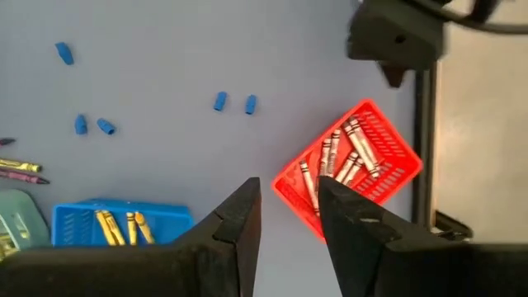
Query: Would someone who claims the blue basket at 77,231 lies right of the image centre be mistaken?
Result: yes
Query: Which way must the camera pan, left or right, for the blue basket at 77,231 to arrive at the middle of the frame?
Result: left
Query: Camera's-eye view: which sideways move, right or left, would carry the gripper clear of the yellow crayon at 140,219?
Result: right
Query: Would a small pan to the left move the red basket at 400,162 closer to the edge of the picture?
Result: yes
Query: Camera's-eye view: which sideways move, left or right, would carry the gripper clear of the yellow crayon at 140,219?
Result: right
